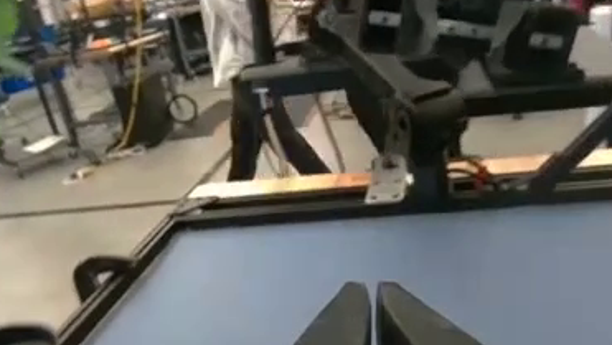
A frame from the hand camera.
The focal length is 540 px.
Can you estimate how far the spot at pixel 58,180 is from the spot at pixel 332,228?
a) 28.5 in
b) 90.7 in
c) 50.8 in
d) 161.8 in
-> d
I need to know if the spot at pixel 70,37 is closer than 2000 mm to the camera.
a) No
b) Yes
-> a
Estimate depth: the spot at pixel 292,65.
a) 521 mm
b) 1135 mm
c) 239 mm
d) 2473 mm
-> b
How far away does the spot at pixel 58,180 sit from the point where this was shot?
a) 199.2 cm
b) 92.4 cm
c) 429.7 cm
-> c
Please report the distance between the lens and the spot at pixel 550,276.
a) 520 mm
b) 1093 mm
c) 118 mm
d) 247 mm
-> a
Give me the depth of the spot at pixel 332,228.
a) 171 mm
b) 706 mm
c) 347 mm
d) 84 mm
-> b
